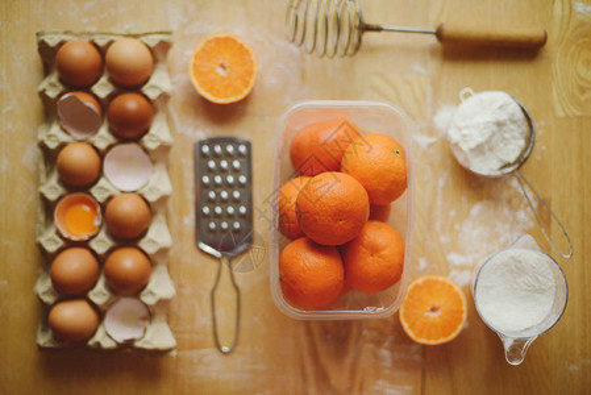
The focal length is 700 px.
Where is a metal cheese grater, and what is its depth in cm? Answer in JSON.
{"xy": [224, 208], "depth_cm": 66.0}
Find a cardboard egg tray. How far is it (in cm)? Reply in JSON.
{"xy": [107, 190], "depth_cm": 62.9}
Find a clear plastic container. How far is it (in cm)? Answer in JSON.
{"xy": [398, 208], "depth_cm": 65.0}
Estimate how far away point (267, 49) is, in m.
0.68
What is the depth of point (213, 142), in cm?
66.3
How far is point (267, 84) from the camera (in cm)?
67.6
